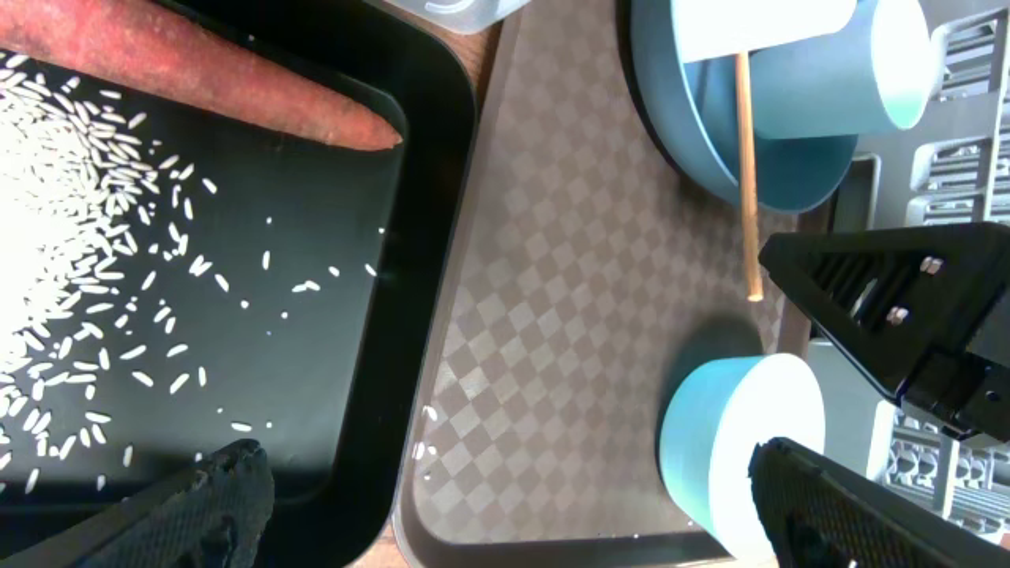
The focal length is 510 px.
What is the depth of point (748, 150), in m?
0.26
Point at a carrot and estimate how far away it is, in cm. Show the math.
Location: (128, 41)
Edges: (189, 104), (211, 34)
Size in the image = √((211 − 189)² + (104 − 34)²) = 73 px
Physical size ≈ 2.2 cm
Distance from the camera = focal length × physical size ÷ size in the image = 510 × 2.2 ÷ 73 = 15.4 cm
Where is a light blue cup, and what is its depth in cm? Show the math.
Location: (745, 401)
Edges: (700, 524), (781, 354)
Size in the image = √((781 − 700)² + (524 − 354)²) = 188 px
Physical size ≈ 10.4 cm
Distance from the camera = focal length × physical size ÷ size in the image = 510 × 10.4 ÷ 188 = 28.2 cm
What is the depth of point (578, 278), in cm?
26.6
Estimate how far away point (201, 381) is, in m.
0.17
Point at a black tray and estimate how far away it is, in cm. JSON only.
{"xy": [289, 379], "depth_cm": 18.9}
